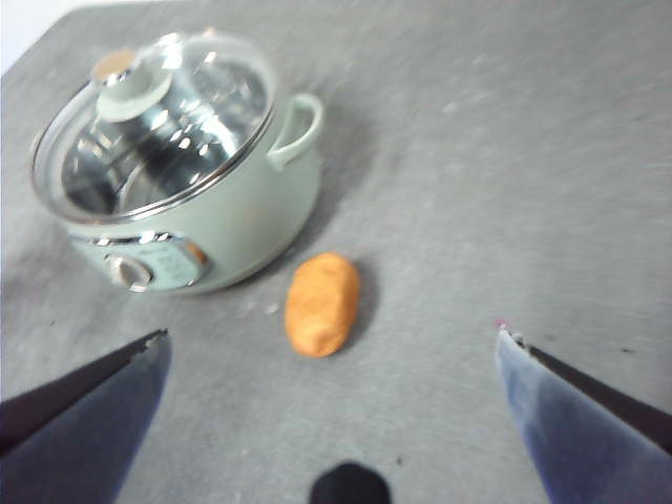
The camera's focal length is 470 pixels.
Between the surface at (x=151, y=150) and the surface at (x=8, y=197), the one that lies farther from the camera is the surface at (x=8, y=197).
The camera depth at the surface at (x=479, y=193) is 45.6 cm.
Measured from the camera, the surface at (x=155, y=301) is 48.2 cm away.
The surface at (x=4, y=44) appears at a camera distance of 85.8 cm.
Relative to the camera, the surface at (x=635, y=86) sits at a depth of 47.8 cm.
